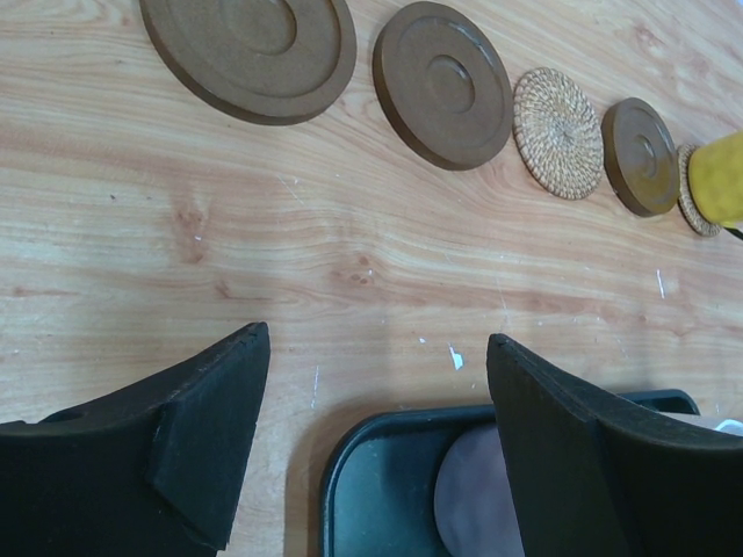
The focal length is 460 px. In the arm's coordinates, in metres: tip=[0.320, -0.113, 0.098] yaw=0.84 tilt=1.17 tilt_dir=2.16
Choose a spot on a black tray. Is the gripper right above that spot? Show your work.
Black tray: at (383, 467)
Where the gripper would land: (287, 352)
Offset right in the picture ≈ 0.057 m
Offset up in the picture ≈ -0.056 m
Picture right, in the arm's axes = (cos(yaw), sin(yaw)) = (cos(0.84), sin(0.84)) = (0.667, 0.745)
Picture up, in the arm's axes = (-sin(yaw), cos(yaw)) = (-0.745, 0.667)
Move = offset right × picture right + offset up × picture up = 0.057 × (0.667, 0.745) + (-0.056) × (-0.745, 0.667) = (0.080, 0.005) m
Target = tip + move = (0.320, -0.113) + (0.080, 0.005) = (0.400, -0.108) m
Distance to move = √(0.080² + 0.005²) = 0.080 m
Lined up (within 0.02 m)? 0.080 ≥ 0.02, so no
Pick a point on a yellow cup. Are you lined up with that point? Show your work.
Yellow cup: at (715, 163)
Where the gripper would land: (287, 352)
Offset right in the picture ≈ 0.391 m
Offset up in the picture ≈ 0.199 m
Picture right, in the arm's axes = (cos(yaw), sin(yaw)) = (cos(0.84), sin(0.84)) = (0.667, 0.745)
Picture up, in the arm's axes = (-sin(yaw), cos(yaw)) = (-0.745, 0.667)
Move = offset right × picture right + offset up × picture up = 0.391 × (0.667, 0.745) + 0.199 × (-0.745, 0.667) = (0.113, 0.424) m
Target = tip + move = (0.320, -0.113) + (0.113, 0.424) = (0.433, 0.311) m
Distance to move = √(0.113² + 0.424²) = 0.439 m
Lined up (within 0.02 m)? 0.439 ≥ 0.02, so no
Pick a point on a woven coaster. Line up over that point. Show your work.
Woven coaster: at (555, 121)
Where the gripper would land: (287, 352)
Offset right in the picture ≈ 0.197 m
Offset up in the picture ≈ 0.190 m
Picture right, in the arm's axes = (cos(yaw), sin(yaw)) = (cos(0.84), sin(0.84)) = (0.667, 0.745)
Picture up, in the arm's axes = (-sin(yaw), cos(yaw)) = (-0.745, 0.667)
Move = offset right × picture right + offset up × picture up = 0.197 × (0.667, 0.745) + 0.190 × (-0.745, 0.667) = (-0.010, 0.273) m
Target = tip + move = (0.320, -0.113) + (-0.010, 0.273) = (0.310, 0.160) m
Distance to move = √((-0.010)² + 0.273²) = 0.273 m
Already lined up (within 0.02 m)? 0.273 ≥ 0.02, so no
